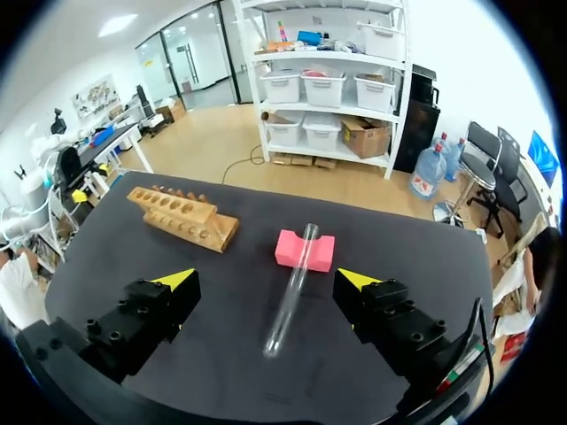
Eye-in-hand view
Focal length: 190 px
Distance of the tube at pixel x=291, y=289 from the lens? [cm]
24.6 centimeters
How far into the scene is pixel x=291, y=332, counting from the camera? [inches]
8.2 inches
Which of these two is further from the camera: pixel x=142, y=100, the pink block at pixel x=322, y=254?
pixel x=142, y=100
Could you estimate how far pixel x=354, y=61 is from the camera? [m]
1.143 meters
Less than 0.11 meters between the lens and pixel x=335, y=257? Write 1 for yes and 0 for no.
0
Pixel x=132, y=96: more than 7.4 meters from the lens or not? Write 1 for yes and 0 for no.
0
